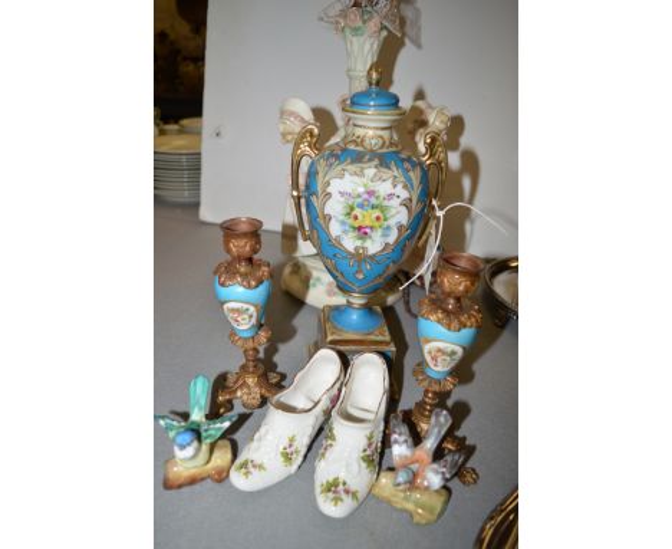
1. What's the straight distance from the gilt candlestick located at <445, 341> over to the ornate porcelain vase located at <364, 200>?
Looks like 150 millimeters.
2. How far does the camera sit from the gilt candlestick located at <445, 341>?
The depth is 672 millimeters.
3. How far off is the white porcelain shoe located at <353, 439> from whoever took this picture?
That's 660 millimeters.
